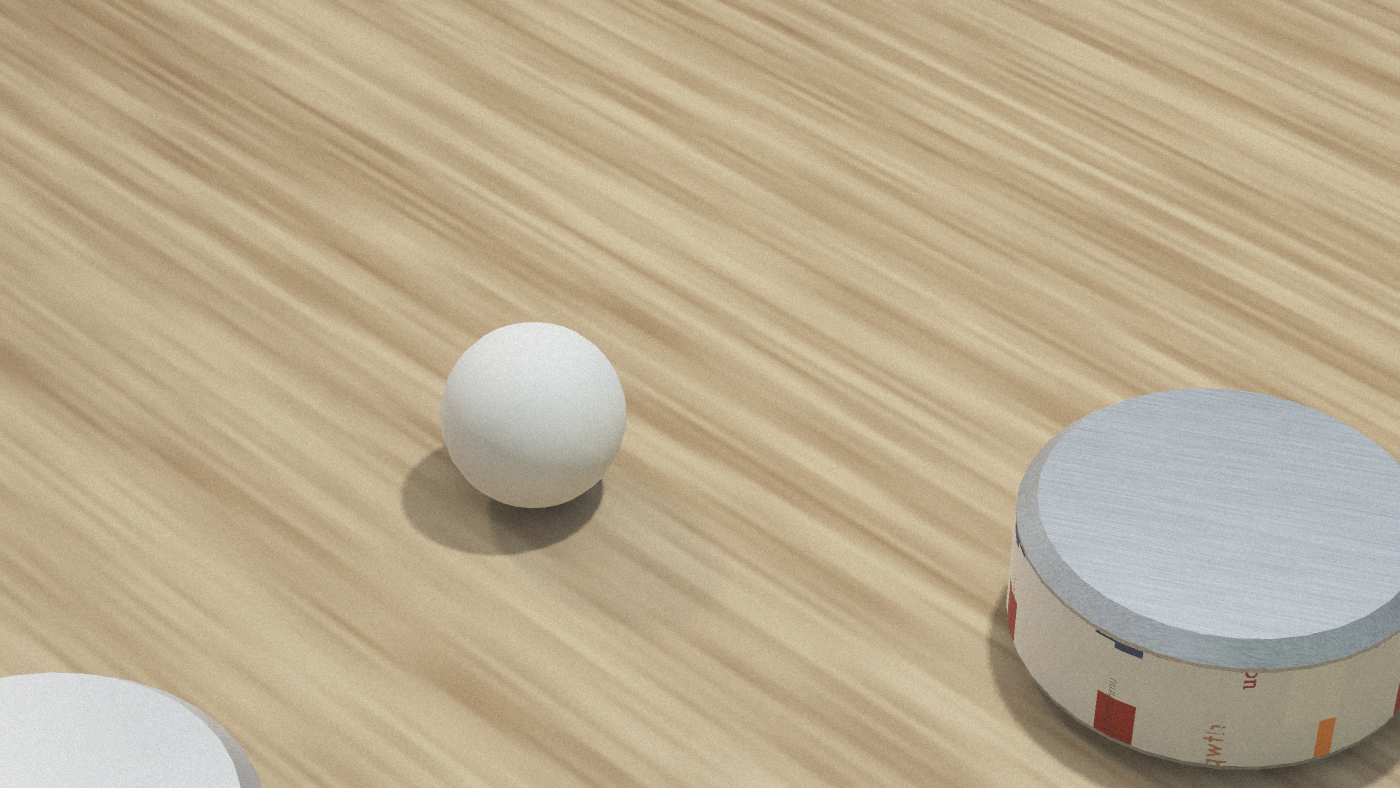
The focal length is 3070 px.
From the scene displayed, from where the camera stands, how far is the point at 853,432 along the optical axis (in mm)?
687

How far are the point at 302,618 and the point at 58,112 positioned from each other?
0.680 ft

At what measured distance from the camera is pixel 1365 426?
0.69m

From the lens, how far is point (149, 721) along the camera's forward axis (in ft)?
1.85

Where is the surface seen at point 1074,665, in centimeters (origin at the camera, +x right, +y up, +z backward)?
(7.3, -5.3, -60.2)

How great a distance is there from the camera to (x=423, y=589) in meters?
0.64

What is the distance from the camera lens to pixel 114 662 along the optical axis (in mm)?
626

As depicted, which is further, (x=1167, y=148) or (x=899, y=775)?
(x=1167, y=148)

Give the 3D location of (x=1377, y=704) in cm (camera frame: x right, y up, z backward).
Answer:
(13.3, -6.1, -60.1)

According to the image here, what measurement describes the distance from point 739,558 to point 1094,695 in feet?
0.29

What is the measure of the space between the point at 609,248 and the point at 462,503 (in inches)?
3.92

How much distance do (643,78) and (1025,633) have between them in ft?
0.79

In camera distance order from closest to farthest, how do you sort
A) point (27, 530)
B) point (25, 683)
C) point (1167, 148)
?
1. point (25, 683)
2. point (27, 530)
3. point (1167, 148)

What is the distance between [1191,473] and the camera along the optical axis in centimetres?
62.1

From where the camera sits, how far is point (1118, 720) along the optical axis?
1.971 ft

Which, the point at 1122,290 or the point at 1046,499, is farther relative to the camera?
the point at 1122,290

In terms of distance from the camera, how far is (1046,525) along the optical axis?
1.996 ft

